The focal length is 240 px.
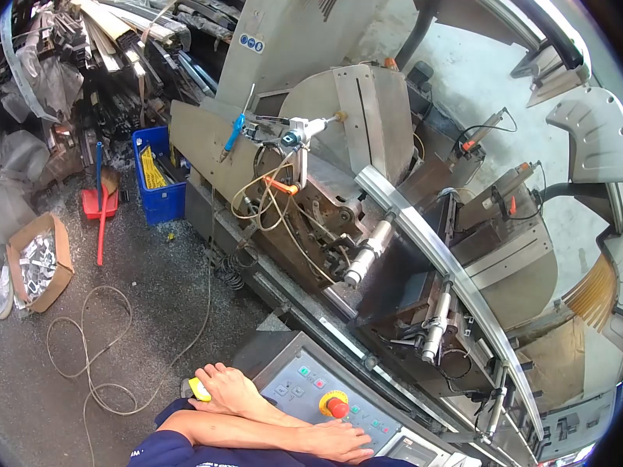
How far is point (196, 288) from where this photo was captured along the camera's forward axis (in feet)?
4.50

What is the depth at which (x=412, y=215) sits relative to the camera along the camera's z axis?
74.2 centimetres

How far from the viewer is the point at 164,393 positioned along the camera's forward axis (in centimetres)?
92.2

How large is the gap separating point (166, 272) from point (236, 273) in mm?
585

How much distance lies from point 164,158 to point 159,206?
1.598 feet

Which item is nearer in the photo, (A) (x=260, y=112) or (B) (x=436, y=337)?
(B) (x=436, y=337)

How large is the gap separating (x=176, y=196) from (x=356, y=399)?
144.5 centimetres

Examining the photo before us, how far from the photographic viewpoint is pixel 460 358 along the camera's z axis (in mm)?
655

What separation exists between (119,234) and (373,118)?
1.66m

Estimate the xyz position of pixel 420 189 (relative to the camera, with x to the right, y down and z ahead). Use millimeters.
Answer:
(364, -146, 727)

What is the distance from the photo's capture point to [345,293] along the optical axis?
1.29 metres

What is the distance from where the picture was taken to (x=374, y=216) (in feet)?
2.32

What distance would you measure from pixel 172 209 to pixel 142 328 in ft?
2.64

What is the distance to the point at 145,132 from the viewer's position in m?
1.36

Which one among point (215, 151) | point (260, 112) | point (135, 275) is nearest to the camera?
point (215, 151)

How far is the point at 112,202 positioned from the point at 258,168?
4.506 ft

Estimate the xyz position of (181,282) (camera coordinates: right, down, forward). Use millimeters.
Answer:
(-817, 311, 1334)

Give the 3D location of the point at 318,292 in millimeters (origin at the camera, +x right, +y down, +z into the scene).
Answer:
(32, 253, 1011)

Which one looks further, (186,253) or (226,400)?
(186,253)

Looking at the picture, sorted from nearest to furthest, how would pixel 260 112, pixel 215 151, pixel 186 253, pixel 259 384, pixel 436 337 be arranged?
pixel 259 384 < pixel 436 337 < pixel 215 151 < pixel 260 112 < pixel 186 253

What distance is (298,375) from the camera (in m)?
0.42

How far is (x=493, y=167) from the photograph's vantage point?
201.2 cm

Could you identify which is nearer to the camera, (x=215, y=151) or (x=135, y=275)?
(x=215, y=151)
